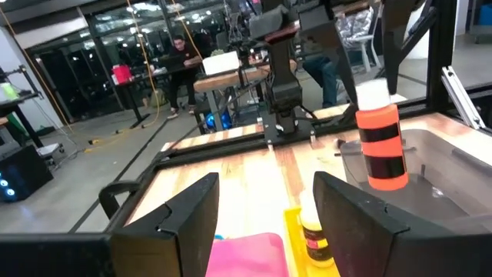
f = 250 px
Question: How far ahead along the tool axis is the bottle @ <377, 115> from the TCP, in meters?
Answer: Roughly 0.109 m

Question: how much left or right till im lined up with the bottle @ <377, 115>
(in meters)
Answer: 0.100 m to the right

